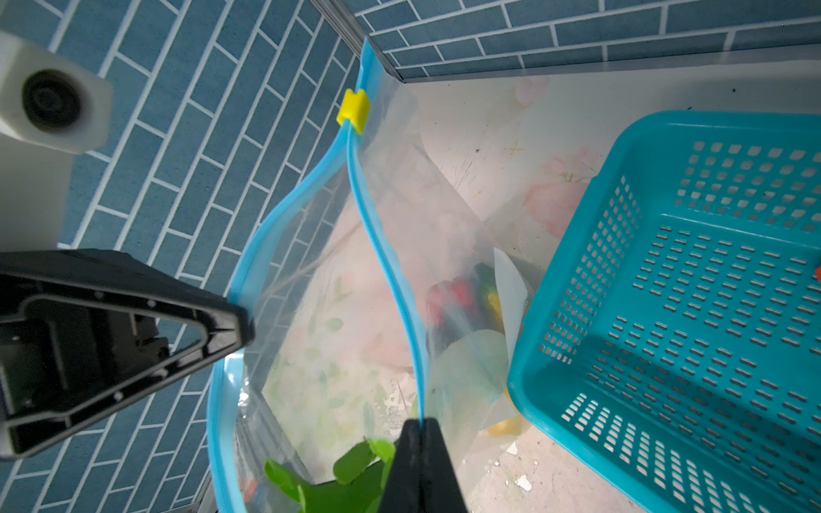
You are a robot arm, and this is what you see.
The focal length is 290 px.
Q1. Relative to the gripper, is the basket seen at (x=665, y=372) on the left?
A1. no

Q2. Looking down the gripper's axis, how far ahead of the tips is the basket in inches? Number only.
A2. 5.5

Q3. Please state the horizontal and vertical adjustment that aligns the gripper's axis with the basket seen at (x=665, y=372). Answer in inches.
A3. right: 9.4 / down: 4.7

